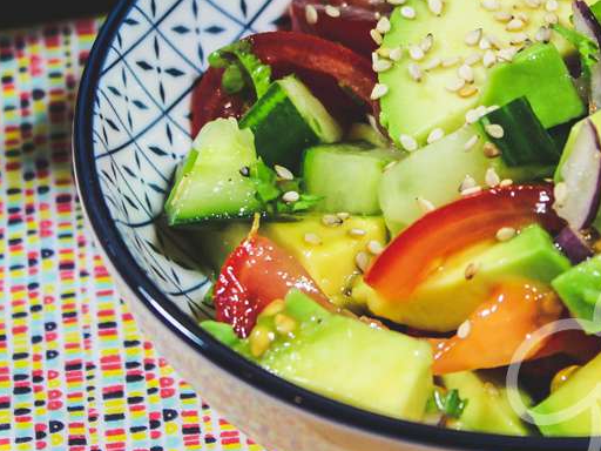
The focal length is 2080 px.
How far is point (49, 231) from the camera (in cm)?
40.0
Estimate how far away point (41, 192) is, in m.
0.408
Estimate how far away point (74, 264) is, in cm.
39.4
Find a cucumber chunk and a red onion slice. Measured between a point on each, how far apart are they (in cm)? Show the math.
Cucumber chunk: pixel (289, 123), depth ≈ 35.7 cm
Red onion slice: pixel (581, 179), depth ≈ 32.7 cm
Gap in the image plane ≈ 4.8 cm
Depth gap = 35.7 - 32.7 = 3.0 cm
Total distance = √(gap in the image plane² + depth gap²) = √(4.8² + 3.0²) = 5.7 cm
